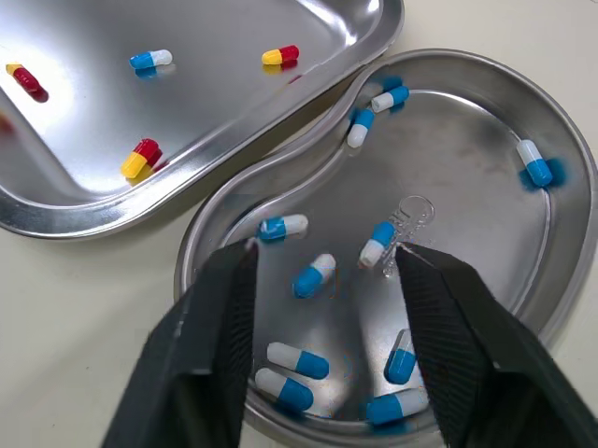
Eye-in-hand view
### Roughly how far is the kidney dish near (458, 159) from pixel (286, 328) in the actual scene?
11.2 cm

### Now determine: the kidney dish near (458, 159) or pixel (439, 393), which is farther from the camera?
the kidney dish near (458, 159)

### What's the camera depth reading for pixel (292, 205)?
15.7 cm

### Let me know the depth of pixel (403, 126).
17.8 cm

### Quick one: depth of pixel (117, 170)?
16.3 cm

